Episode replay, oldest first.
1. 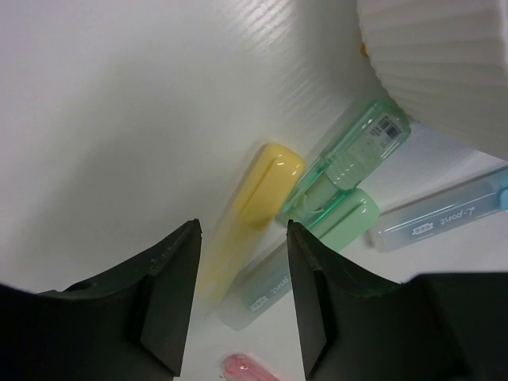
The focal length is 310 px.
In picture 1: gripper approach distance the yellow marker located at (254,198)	19 millimeters
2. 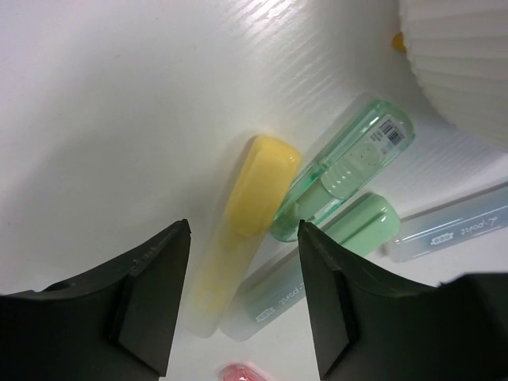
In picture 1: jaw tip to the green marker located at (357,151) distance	71 millimeters
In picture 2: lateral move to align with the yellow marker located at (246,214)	right: 2 millimeters
